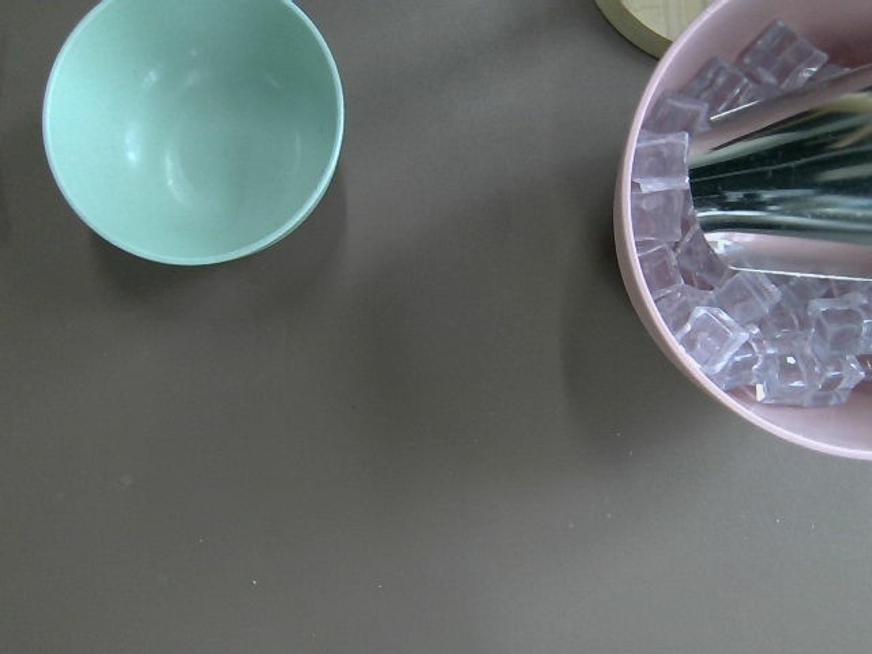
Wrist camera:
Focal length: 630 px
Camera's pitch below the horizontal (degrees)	87
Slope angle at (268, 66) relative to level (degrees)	60
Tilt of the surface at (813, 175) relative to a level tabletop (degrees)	19
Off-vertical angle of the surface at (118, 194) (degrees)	28
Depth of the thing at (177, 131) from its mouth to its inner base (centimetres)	5.0
